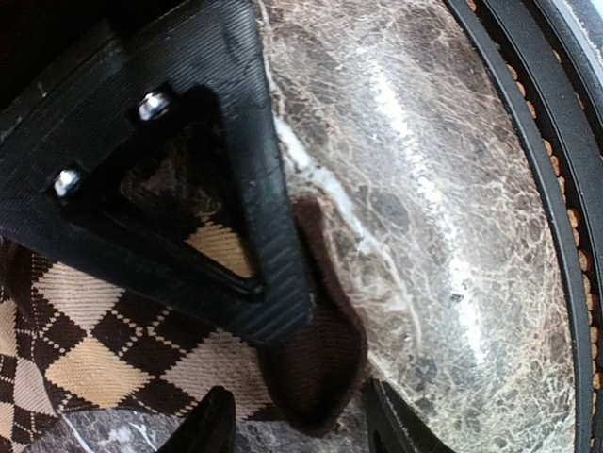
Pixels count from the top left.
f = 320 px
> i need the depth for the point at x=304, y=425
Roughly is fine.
9 centimetres
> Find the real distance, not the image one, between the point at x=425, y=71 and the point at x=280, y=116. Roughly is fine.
5 centimetres
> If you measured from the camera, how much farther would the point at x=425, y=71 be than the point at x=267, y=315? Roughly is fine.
2 centimetres
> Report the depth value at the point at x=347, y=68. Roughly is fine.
10 centimetres
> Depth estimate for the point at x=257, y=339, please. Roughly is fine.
8 centimetres
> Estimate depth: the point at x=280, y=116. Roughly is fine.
10 centimetres
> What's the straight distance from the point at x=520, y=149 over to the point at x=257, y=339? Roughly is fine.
11 centimetres
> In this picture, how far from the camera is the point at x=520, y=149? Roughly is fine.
9 centimetres
